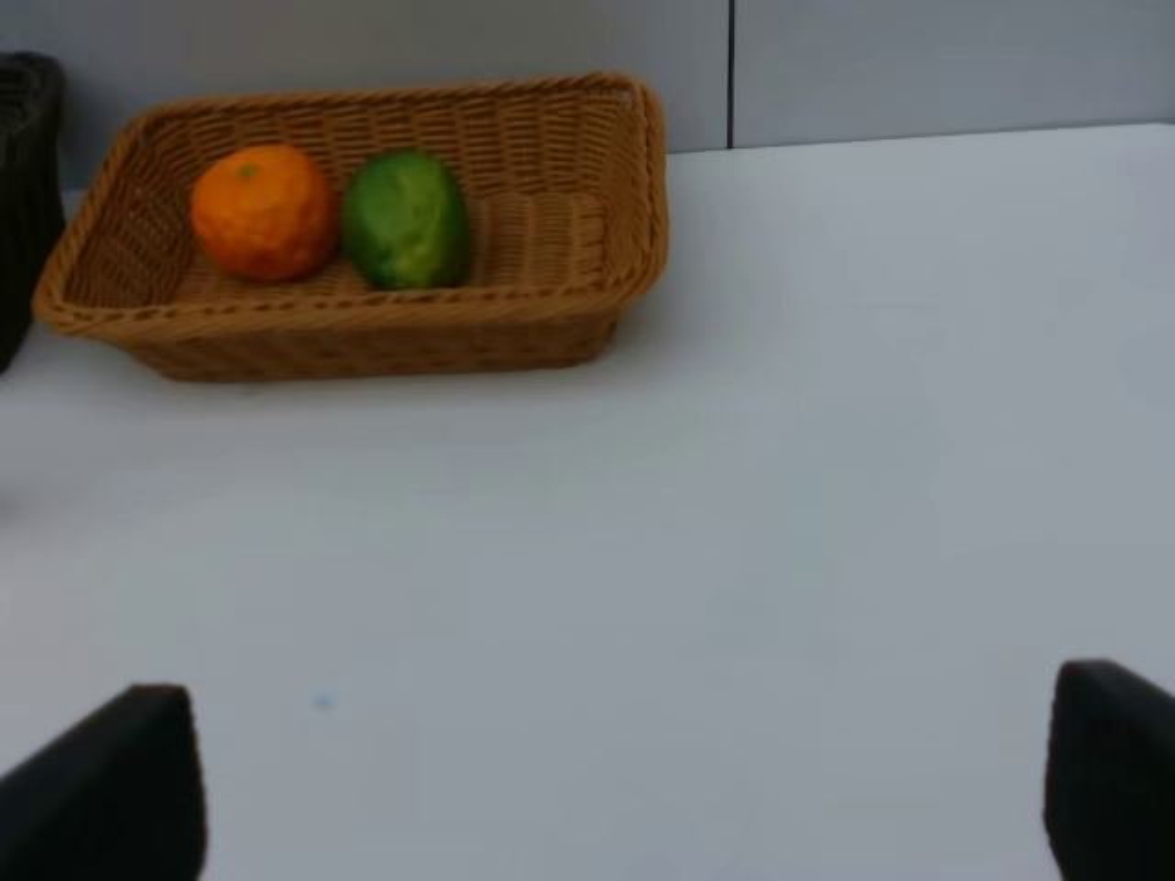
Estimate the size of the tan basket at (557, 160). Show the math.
Physical span ≈ 28.1 cm
Endpoints: (54, 254), (668, 214)
Span in the image = √((668 − 54)² + (254 − 214)²) = 615 px
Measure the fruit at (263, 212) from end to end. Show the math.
Physical span ≈ 6.9 cm
Endpoints: (191, 212), (336, 212)
Span in the image = 336 − 191 = 145 px
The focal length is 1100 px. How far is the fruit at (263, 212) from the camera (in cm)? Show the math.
Depth = focal length × physical span ÷ span in the image = 1100 × 6.9 ÷ 145 = 52.3 cm
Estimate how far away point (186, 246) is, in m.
0.597
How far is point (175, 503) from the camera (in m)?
0.500
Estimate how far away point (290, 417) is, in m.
0.531
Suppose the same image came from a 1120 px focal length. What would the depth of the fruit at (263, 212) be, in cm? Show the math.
Depth = focal length × physical span ÷ span in the image = 1120 × 6.9 ÷ 145 = 53.3 cm
